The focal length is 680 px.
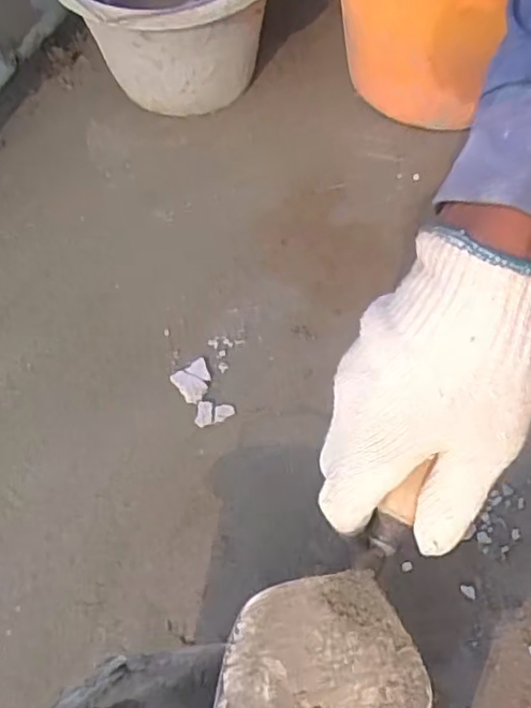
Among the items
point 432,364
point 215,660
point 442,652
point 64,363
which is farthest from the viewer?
point 64,363

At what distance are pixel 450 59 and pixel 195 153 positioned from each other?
0.923ft

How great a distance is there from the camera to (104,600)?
0.52 metres

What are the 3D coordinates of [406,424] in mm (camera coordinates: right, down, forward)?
(64, 32, 306)

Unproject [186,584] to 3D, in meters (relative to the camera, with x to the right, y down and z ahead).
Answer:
(-0.060, 0.175, 0.522)

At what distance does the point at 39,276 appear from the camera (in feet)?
2.22

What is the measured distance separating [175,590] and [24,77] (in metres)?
0.59

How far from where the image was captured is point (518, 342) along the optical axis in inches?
11.52

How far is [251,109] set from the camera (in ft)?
2.53

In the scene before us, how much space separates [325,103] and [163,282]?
0.987 ft

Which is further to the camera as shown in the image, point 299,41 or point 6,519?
point 299,41

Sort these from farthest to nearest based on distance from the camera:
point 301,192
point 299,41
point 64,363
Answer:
point 299,41
point 301,192
point 64,363

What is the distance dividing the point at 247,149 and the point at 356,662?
570 millimetres

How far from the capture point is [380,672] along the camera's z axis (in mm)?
298

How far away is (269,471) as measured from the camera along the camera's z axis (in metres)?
0.57

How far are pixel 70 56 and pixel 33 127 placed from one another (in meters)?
0.11

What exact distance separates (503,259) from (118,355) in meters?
0.42

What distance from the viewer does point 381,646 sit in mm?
300

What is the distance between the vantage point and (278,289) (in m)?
0.66

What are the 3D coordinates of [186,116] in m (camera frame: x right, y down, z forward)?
(-0.090, -0.270, 0.773)

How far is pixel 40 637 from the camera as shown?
0.51 metres

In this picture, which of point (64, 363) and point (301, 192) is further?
point (301, 192)

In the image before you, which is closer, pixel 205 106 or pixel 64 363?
pixel 64 363
